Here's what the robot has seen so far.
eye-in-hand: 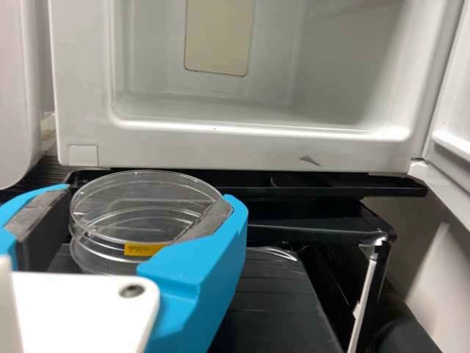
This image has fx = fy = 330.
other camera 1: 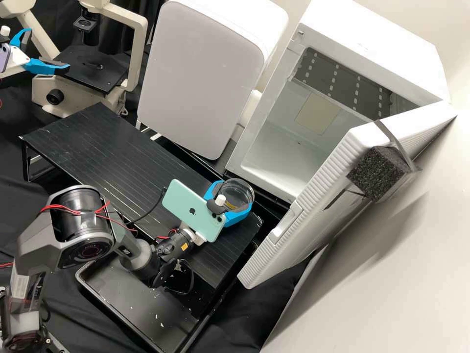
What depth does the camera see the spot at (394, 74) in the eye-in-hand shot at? About 33.3 cm.
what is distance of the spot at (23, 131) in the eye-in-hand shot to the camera About 26.8 cm.
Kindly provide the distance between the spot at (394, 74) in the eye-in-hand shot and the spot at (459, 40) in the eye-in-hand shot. About 7.9 cm.
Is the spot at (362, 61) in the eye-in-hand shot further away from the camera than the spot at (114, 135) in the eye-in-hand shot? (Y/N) Y.
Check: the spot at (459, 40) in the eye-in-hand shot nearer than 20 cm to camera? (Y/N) N.
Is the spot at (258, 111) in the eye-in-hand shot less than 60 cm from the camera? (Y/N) Y.
